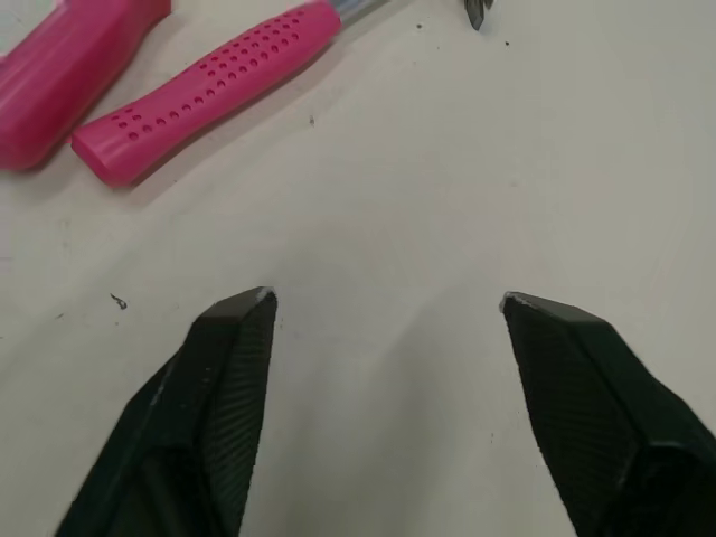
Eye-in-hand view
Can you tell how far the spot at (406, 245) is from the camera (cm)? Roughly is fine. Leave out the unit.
15

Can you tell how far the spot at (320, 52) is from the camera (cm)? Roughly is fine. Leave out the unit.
17

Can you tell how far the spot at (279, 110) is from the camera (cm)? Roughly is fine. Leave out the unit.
15

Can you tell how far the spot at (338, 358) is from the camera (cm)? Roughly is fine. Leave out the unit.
13

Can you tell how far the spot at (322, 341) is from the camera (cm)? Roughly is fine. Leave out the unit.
13

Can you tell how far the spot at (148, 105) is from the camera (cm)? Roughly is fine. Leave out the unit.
13

